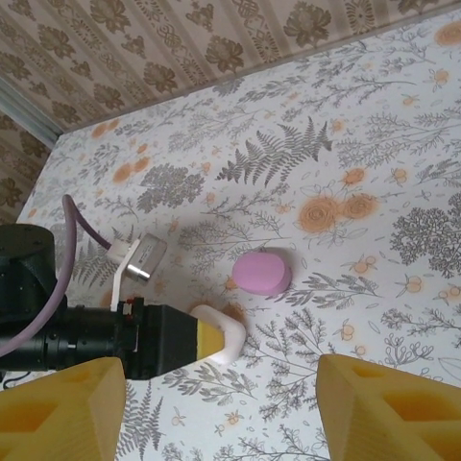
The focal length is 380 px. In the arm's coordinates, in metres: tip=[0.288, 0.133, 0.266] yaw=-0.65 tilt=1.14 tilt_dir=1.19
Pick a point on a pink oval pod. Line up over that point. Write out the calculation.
Pink oval pod: pixel (263, 274)
Going straight down, the gripper lands at: (394, 453)
Offset right in the image ~ -0.076 m
Offset up in the image ~ 0.157 m
Image right, in the arm's axes = (cos(yaw), sin(yaw)) = (cos(-0.65), sin(-0.65)) = (0.796, -0.605)
Image up, in the arm's axes = (-sin(yaw), cos(yaw)) = (0.605, 0.796)
Move = offset right * image right + offset up * image up = -0.076 * (0.796, -0.605) + 0.157 * (0.605, 0.796) = (0.034, 0.171) m
Goal = tip + move = (0.288, 0.133) + (0.034, 0.171) = (0.322, 0.304) m
Length of the move = sqrt(0.034**2 + 0.171**2) = 0.174 m
Lined up before moving (within 0.02 m)? 0.174 >= 0.02, so no
